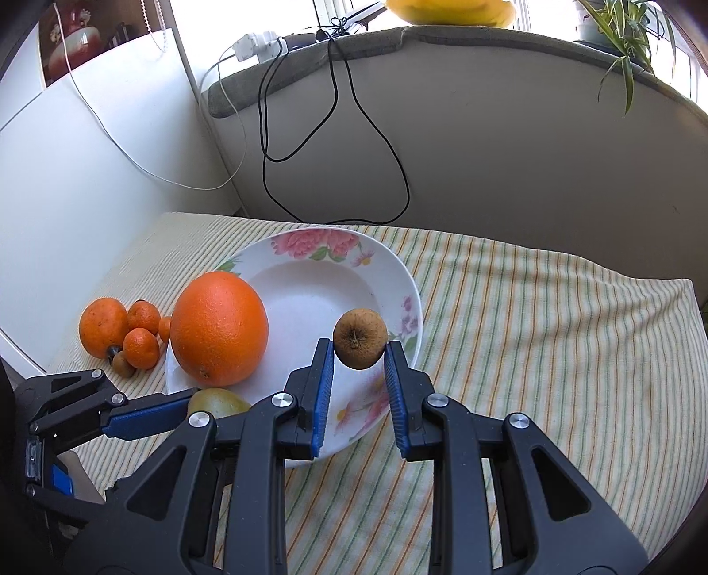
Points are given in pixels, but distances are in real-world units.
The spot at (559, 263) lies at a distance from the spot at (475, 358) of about 11 cm.
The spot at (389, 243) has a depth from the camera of 23 cm.
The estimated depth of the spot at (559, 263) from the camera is 17 cm.
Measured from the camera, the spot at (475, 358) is 15 cm away.
